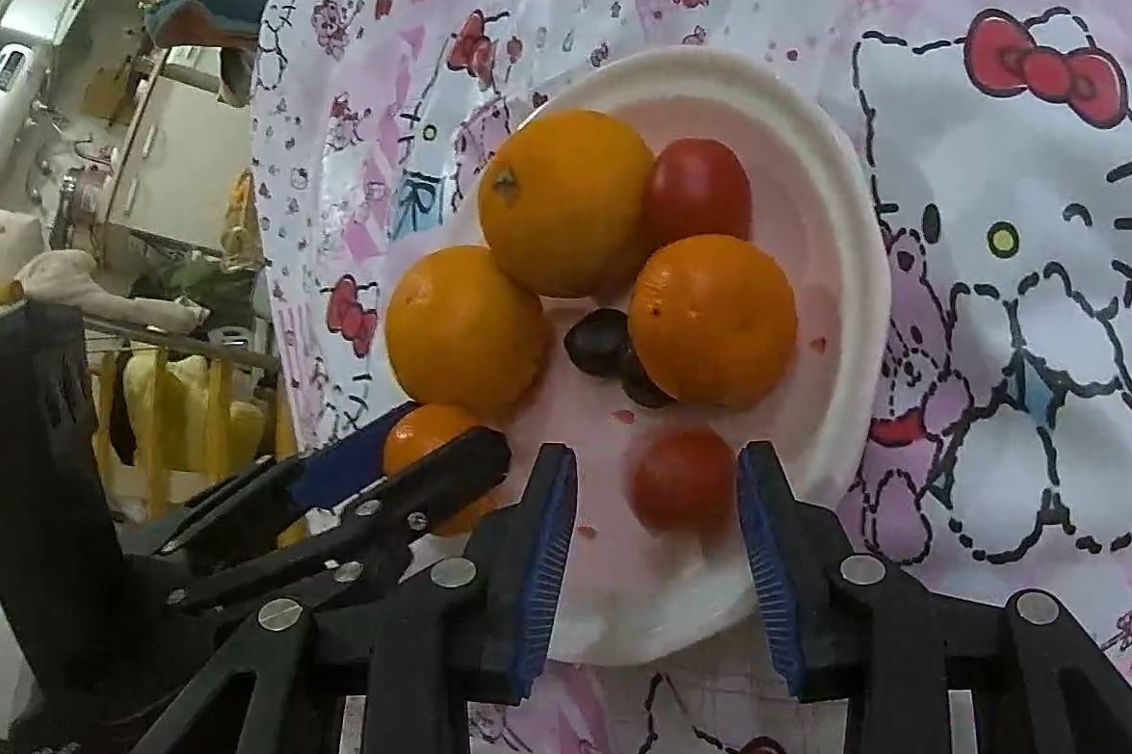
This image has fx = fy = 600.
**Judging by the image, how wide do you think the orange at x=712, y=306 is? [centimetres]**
4.3 cm

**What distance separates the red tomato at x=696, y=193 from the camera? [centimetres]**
16.5 cm

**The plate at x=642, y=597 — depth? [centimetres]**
15.3 cm

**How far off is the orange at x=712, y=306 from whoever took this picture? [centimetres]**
13.9 cm

